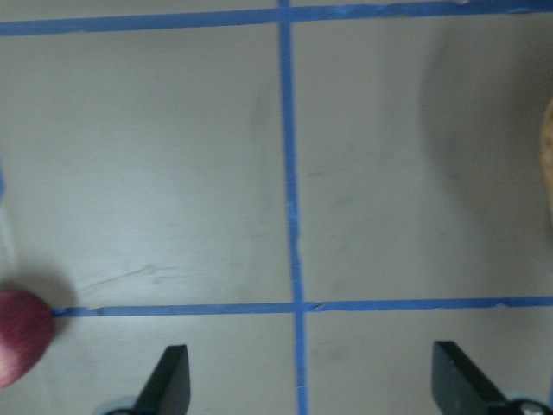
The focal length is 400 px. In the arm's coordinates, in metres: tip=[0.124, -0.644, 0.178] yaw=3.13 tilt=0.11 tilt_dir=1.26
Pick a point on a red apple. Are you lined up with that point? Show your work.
Red apple: pixel (28, 328)
Spot straight below the gripper: (299, 232)
Gap right in the picture ≈ -0.223 m
Gap up in the picture ≈ -0.072 m
Picture right, in the arm's axes = (cos(yaw), sin(yaw)) = (cos(3.13), sin(3.13)) = (-1.000, 0.012)
Picture up, in the arm's axes = (-sin(yaw), cos(yaw)) = (-0.012, -1.000)
Move = gap right · picture right + gap up · picture up = -0.223 · (-1.000, 0.012) + (-0.072) · (-0.012, -1.000) = (0.224, 0.069) m
Target = tip + move = (0.124, -0.644) + (0.224, 0.069) = (0.348, -0.575) m
Length of the move = √(0.224² + 0.069²) = 0.234 m
Lined up (within 0.02 m)? 0.234 ≥ 0.02, so no
